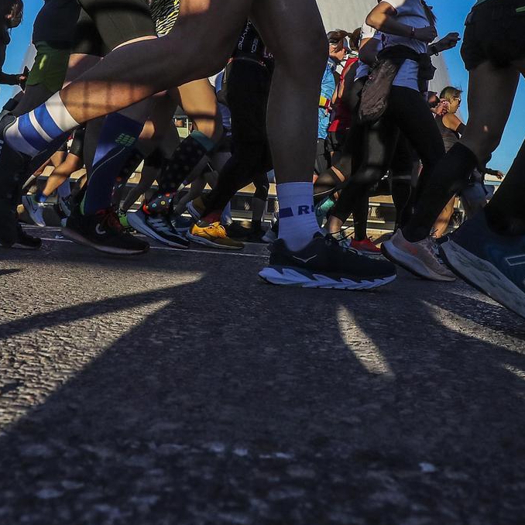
the black and white running shoe seen at (326, 267) depth (from camera): 7 ft
the spot at pixel (294, 221) depth (from camera): 7 ft
the spot at pixel (500, 19) depth (from camera): 9 ft
